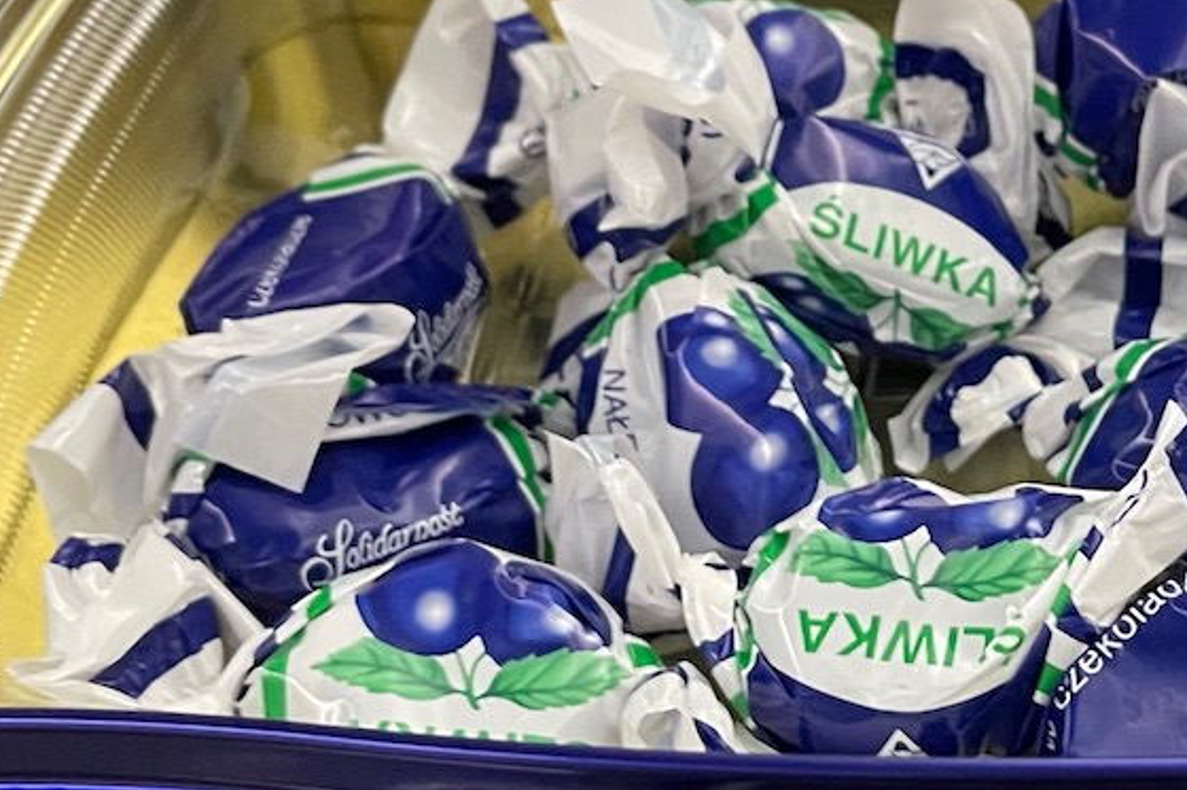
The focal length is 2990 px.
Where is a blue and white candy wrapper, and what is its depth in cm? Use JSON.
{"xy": [475, 659], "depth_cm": 30.0}
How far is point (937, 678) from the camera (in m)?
0.295
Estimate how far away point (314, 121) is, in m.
0.401
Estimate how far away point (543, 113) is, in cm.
37.1
